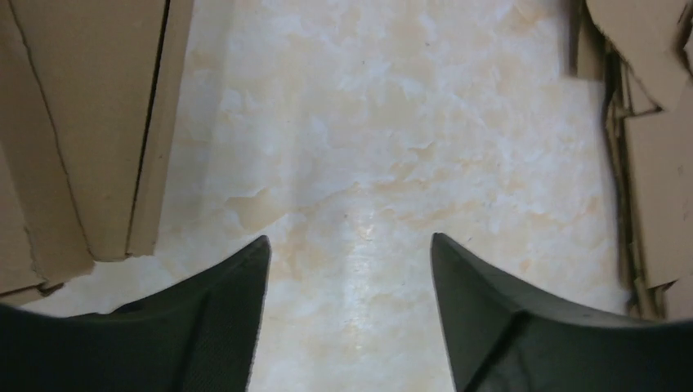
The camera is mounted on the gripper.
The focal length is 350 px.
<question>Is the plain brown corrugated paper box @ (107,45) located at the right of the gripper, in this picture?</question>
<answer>No</answer>
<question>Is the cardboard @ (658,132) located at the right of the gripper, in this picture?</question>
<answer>Yes</answer>
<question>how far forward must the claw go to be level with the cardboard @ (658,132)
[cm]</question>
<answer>20.3</answer>
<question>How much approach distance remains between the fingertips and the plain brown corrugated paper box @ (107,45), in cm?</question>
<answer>8.4</answer>
